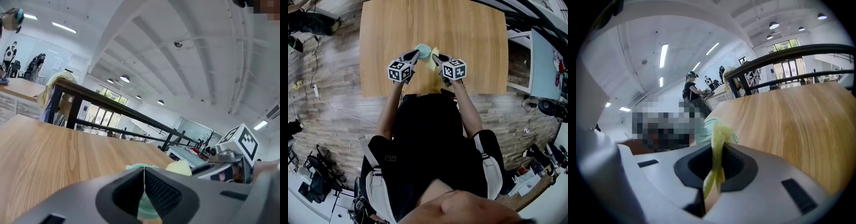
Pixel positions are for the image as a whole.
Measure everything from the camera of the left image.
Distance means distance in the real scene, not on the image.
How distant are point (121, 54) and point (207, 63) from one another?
3.790m

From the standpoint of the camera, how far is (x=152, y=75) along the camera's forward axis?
15.903 feet

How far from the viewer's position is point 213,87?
10.096 ft

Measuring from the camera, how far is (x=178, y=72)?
142.93 inches

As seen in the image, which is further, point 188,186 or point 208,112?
point 208,112

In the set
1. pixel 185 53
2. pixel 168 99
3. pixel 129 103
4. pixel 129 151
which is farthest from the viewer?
pixel 129 103

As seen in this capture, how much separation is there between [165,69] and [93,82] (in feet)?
15.324

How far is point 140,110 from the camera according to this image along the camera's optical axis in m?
6.955

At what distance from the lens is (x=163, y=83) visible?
5.151 m

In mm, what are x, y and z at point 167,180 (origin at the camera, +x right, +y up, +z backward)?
(25, -61, -60)

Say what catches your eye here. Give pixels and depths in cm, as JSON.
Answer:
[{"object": "black railing", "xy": [109, 107], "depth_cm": 65.3}]

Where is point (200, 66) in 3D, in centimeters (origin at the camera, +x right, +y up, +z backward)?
(218.7, 175.9, -261.1)

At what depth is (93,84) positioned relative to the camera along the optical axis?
5.466m

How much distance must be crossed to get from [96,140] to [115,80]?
6.366m

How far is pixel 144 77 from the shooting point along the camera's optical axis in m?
5.420

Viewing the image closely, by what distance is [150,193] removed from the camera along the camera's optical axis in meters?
0.071

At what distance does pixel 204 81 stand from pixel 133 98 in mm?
5015

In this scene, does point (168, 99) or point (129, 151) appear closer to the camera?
point (129, 151)
